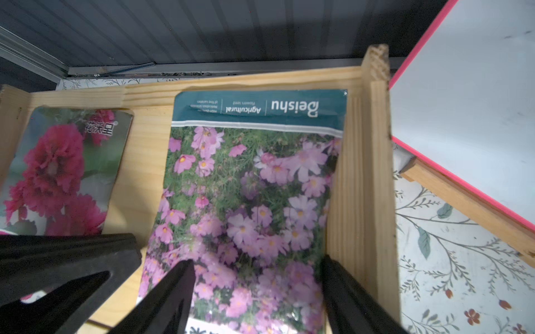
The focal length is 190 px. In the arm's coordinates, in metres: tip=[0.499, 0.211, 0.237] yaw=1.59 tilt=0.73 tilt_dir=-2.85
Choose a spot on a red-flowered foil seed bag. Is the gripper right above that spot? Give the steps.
Red-flowered foil seed bag: at (57, 174)
Spot straight below the gripper: (261, 269)
Error right in the image ~ -0.173 m
Error up in the image ~ 0.052 m
Image right, in the arm's axes = (cos(yaw), sin(yaw)) = (cos(1.59), sin(1.59)) = (-0.019, 1.000)
Image up, in the arm's axes = (-sin(yaw), cos(yaw)) = (-1.000, -0.019)
Move = error right * image right + error up * image up = -0.173 * (-0.019, 1.000) + 0.052 * (-1.000, -0.019) = (-0.049, -0.174) m
New position = tip + move = (0.499, 0.211) + (-0.049, -0.174) = (0.450, 0.037) m
Distance to move = sqrt((-0.049)**2 + (-0.174)**2) = 0.181 m
Lined up (within 0.02 m)? 0.181 >= 0.02, so no
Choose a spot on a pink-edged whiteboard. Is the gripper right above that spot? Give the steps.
Pink-edged whiteboard: at (478, 86)
Spot straight below the gripper: (261, 269)
Error right in the image ~ 0.179 m
Error up in the image ~ 0.132 m
Image right, in the arm's axes = (cos(yaw), sin(yaw)) = (cos(1.59), sin(1.59)) = (-0.019, 1.000)
Image up, in the arm's axes = (-sin(yaw), cos(yaw)) = (-1.000, -0.019)
Move = error right * image right + error up * image up = 0.179 * (-0.019, 1.000) + 0.132 * (-1.000, -0.019) = (-0.135, 0.176) m
New position = tip + move = (0.499, 0.211) + (-0.135, 0.176) = (0.364, 0.387) m
Distance to move = sqrt((-0.135)**2 + 0.176**2) = 0.222 m
Lined up (within 0.02 m)? 0.222 >= 0.02, so no
